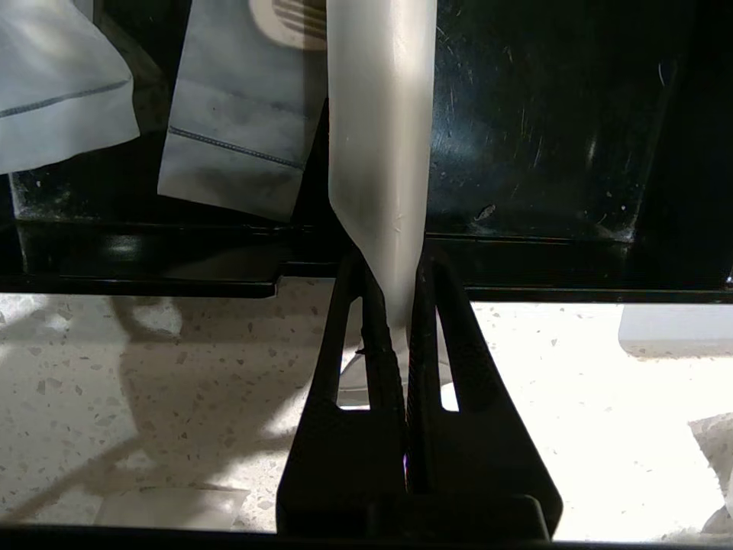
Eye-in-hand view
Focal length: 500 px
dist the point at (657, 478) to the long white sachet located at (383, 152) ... 21.7 cm
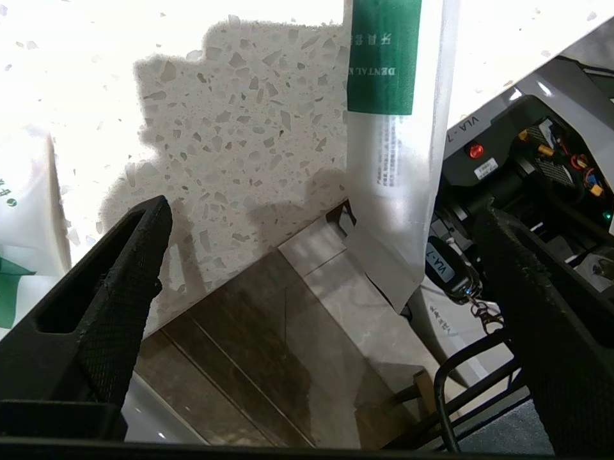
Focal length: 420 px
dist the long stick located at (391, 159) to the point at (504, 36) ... 5.2 cm
